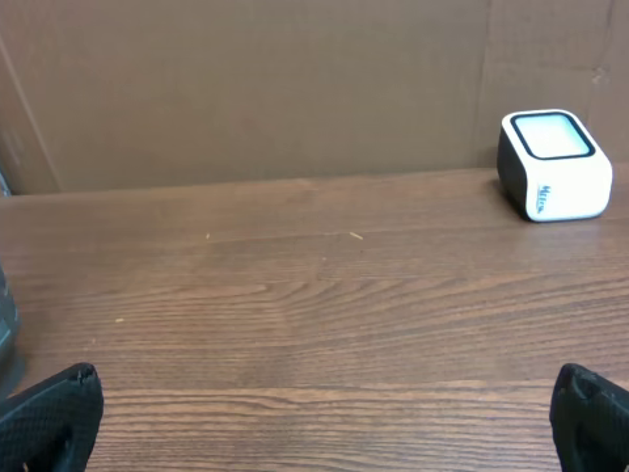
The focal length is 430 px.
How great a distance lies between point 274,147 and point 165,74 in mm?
174

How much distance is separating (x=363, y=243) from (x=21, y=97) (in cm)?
53.4

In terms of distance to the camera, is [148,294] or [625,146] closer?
[148,294]

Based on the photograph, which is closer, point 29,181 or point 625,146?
point 625,146

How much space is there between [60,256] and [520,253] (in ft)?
1.636

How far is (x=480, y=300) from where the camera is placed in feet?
1.191

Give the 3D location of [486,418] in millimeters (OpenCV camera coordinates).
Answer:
(109, 116, 266)

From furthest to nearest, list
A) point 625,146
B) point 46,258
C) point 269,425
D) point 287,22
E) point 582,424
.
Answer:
point 625,146, point 287,22, point 46,258, point 269,425, point 582,424

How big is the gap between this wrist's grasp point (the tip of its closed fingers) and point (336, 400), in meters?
0.209

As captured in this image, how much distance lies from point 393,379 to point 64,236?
1.452 feet

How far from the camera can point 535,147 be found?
45.8 centimetres

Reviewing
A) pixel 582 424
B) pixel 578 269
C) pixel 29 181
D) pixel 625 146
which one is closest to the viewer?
pixel 582 424

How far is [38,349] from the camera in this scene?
14.03 inches

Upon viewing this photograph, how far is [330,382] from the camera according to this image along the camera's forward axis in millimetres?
302

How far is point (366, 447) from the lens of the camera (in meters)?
0.257

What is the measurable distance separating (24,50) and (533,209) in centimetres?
67.3

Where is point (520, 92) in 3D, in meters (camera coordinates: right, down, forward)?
(0.269, -0.187, 0.549)

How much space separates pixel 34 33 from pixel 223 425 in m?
0.573

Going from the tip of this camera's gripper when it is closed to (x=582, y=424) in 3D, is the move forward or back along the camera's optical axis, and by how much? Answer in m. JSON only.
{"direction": "back", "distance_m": 0.019}

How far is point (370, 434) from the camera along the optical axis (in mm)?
265

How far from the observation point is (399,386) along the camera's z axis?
0.294 meters

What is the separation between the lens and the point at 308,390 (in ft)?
0.977

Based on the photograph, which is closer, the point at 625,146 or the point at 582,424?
the point at 582,424

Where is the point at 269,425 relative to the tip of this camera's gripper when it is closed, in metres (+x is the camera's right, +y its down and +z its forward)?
(-0.030, 0.089, 0.181)

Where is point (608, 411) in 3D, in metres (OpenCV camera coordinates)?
(0.050, 0.030, 0.071)

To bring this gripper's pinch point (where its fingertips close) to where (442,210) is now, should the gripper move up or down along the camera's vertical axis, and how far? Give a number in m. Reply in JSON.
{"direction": "up", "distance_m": 0.064}

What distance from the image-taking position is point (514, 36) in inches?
20.32
